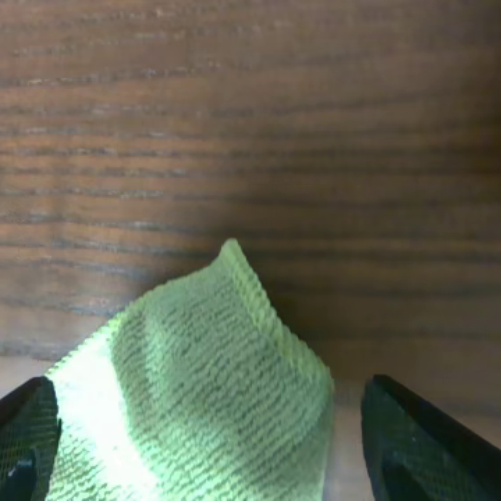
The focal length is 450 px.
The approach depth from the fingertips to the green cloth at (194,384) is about 0.5 inches.
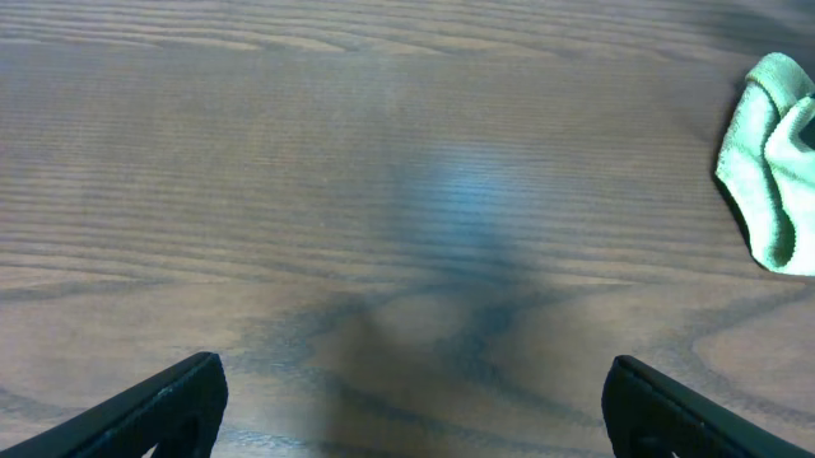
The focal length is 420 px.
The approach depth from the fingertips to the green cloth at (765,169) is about 7.1 inches.
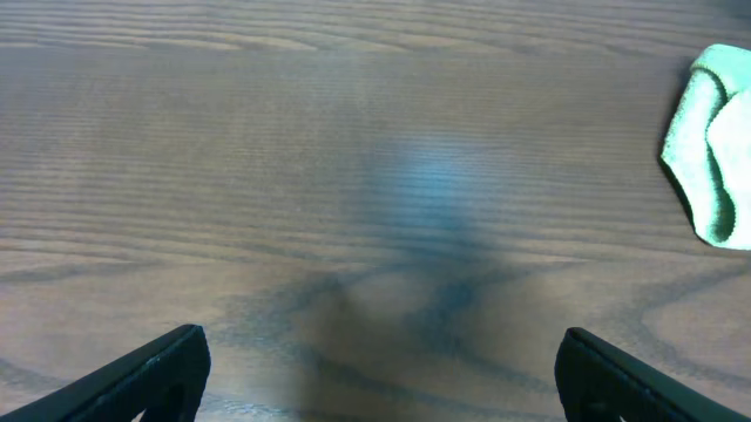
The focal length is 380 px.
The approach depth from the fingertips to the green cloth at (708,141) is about 7.2 inches.
